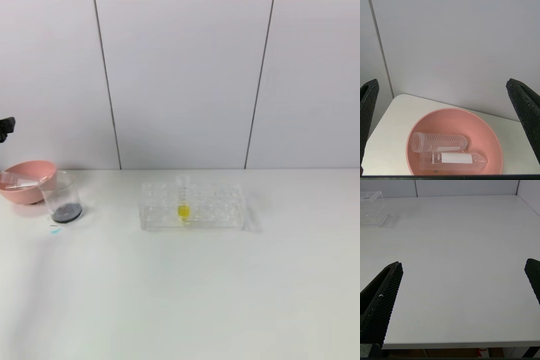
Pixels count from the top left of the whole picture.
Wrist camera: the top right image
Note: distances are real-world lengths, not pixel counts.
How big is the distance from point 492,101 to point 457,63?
12.7 cm

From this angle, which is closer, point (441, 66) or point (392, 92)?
point (441, 66)

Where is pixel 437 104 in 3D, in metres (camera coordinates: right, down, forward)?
(-0.034, 0.036, 0.411)

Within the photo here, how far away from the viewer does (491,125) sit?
1.272 feet

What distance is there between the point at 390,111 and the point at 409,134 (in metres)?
0.154

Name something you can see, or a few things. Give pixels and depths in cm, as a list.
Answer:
- pink bowl (457,122): 31.8 cm

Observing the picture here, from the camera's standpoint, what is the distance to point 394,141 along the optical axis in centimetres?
34.3

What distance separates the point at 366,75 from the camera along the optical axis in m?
0.392

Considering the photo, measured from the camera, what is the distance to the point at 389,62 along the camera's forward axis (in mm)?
343

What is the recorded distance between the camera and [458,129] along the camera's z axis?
323 mm

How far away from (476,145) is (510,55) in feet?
0.563

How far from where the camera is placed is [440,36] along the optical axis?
277 mm

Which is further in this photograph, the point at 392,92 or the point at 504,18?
the point at 392,92

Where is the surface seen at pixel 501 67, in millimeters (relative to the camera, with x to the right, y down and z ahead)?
(91, -41, 301)

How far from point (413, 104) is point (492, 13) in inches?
10.67

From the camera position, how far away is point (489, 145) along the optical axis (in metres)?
0.283

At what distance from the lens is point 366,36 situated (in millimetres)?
303

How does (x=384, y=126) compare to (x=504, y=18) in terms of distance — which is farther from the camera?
(x=384, y=126)
